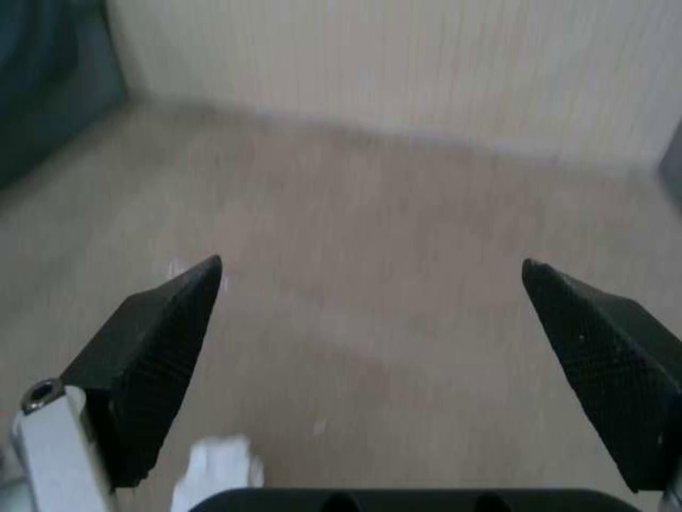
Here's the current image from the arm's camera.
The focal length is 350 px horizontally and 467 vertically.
Between the point at x=563, y=232 and the point at x=207, y=474, which is at greater depth?

The point at x=563, y=232.

What's the camera depth reading for the point at x=441, y=436?

35.2 cm.

Find the distance between the point at x=45, y=210 and the camera.

56.7 cm.

How far do you reckon the point at x=359, y=349 is from the point at x=563, y=232?

33.9 cm.

Is the point at x=554, y=471 nearer to the camera than the point at x=55, y=336, or the other way round?

The point at x=554, y=471.

Where along the depth axis is the point at x=359, y=349, counting from the camera?

40.9 cm.

The point at x=45, y=210 is how far from the point at x=207, y=474?

48.8 cm.

